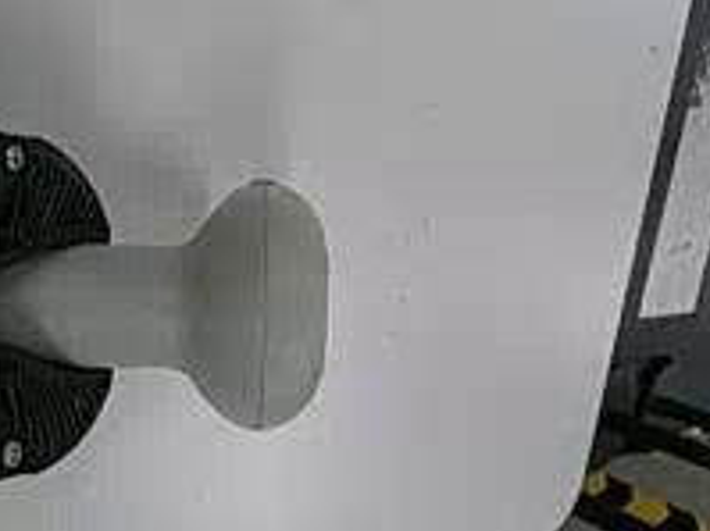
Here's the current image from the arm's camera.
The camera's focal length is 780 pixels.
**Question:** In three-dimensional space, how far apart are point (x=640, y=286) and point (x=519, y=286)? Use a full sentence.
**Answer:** The direct distance between point (x=640, y=286) and point (x=519, y=286) works out to 196.3 centimetres.

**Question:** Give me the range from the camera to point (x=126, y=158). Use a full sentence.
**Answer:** In this image, the depth of point (x=126, y=158) is roughly 24.3 centimetres.

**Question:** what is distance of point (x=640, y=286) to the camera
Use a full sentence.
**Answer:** From where the picture was taken, point (x=640, y=286) is about 223.7 centimetres away.

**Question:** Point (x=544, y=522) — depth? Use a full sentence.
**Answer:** The image puts point (x=544, y=522) at a depth of 51.0 centimetres.

